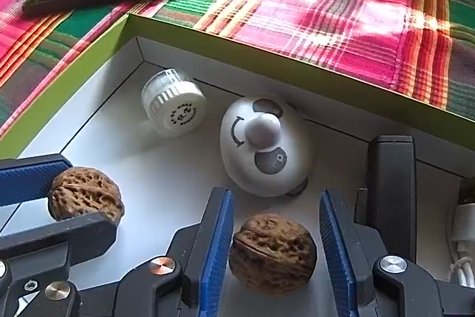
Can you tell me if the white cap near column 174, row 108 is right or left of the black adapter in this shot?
Left.

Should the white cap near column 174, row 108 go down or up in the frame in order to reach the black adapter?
Down.

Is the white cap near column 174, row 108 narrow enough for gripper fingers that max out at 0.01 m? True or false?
False.

